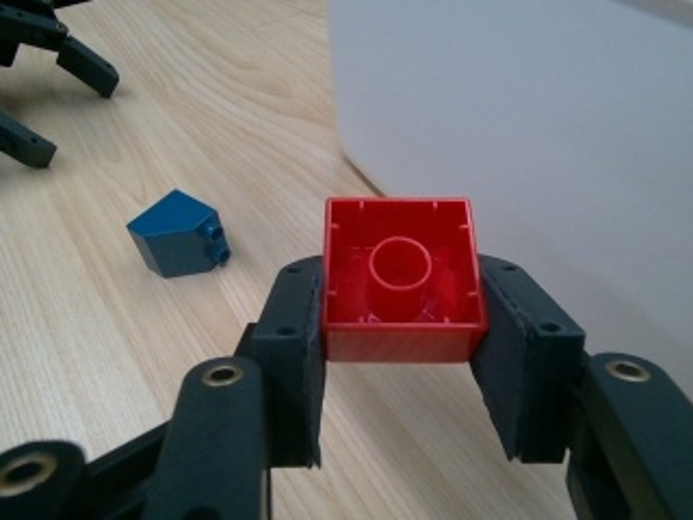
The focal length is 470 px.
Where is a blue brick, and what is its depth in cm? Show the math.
Pixel: (176, 232)
Endpoints: (142, 255), (217, 217)
Span in the image = sqrt((217 - 142)**2 + (255 - 217)**2) = 84 px
True span ~ 4.1 cm
Distance = focal length * true span / span in the image = 470 * 4.1 / 84 = 22.9 cm
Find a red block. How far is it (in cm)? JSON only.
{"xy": [401, 302], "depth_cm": 9.5}
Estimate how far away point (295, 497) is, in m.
0.17
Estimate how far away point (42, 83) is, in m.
0.36
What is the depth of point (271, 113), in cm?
33.2
